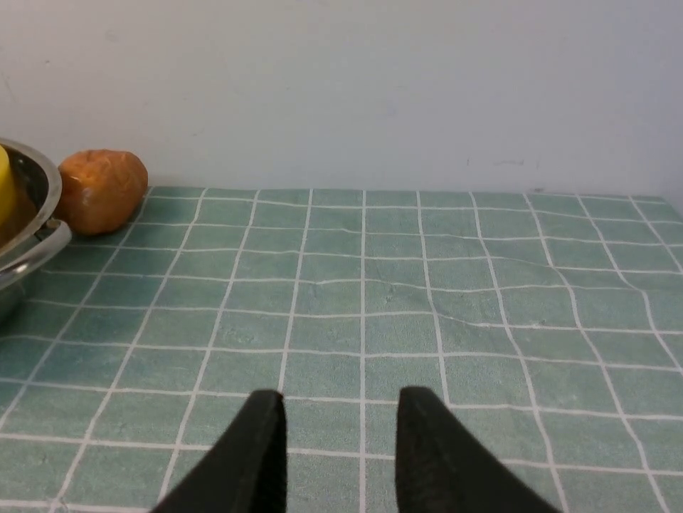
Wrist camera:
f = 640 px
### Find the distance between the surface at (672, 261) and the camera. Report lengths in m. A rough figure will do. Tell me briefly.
Roughly 0.50 m from the viewpoint.

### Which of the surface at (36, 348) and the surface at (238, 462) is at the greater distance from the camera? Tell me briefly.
The surface at (36, 348) is the more distant one.

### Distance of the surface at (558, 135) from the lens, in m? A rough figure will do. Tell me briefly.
The surface at (558, 135) sits about 0.57 m away.

